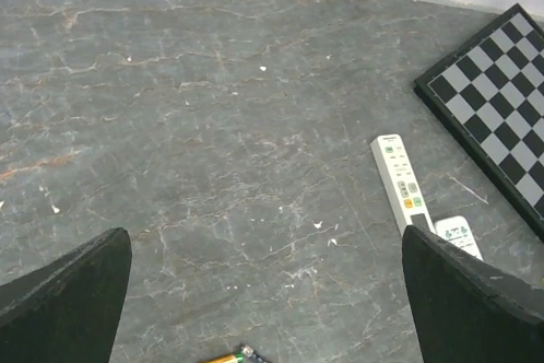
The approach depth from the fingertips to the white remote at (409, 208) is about 24.2 cm.
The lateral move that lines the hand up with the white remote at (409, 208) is 16.4 cm right.
